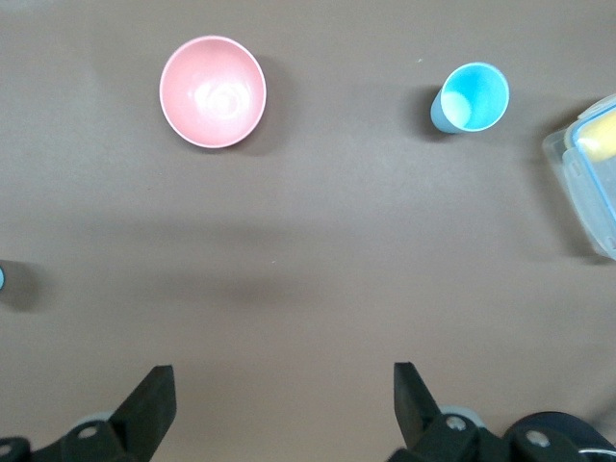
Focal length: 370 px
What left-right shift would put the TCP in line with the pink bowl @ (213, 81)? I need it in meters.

Left: 0.115 meters

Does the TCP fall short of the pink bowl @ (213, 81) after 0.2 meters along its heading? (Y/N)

Y

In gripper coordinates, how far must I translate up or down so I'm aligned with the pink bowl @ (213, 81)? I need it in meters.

Up: 0.222 meters

